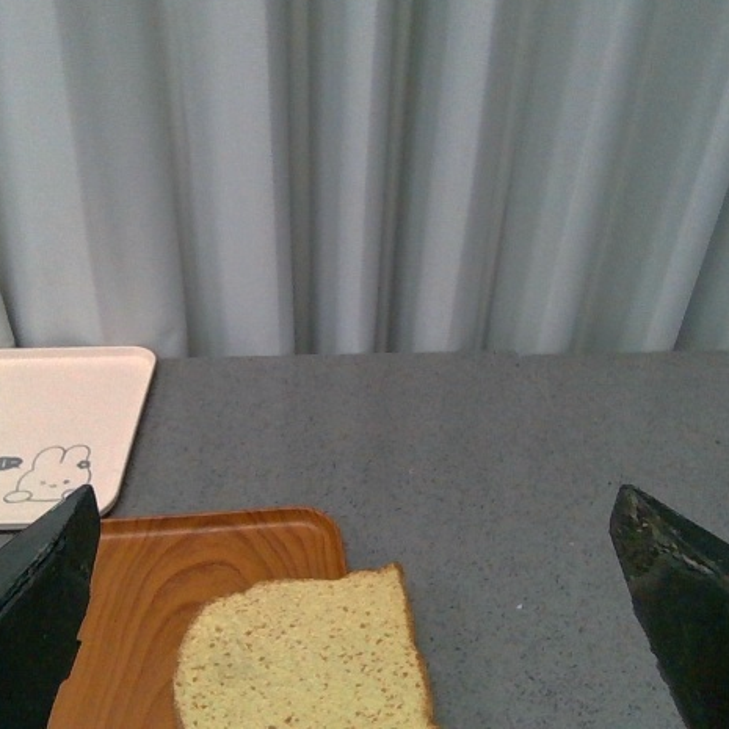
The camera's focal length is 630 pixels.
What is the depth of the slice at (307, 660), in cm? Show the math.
Real size ≈ 13.9 cm
Opposite edges: (175, 679), (414, 645)
Apparent size = √((414 − 175)² + (679 − 645)²) = 241 px
Distance = focal length × real size ÷ apparent size = 630 × 13.9 ÷ 241 = 36.3 cm
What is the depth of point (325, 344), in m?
0.745
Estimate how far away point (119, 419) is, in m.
0.610
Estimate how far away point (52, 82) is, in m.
0.554
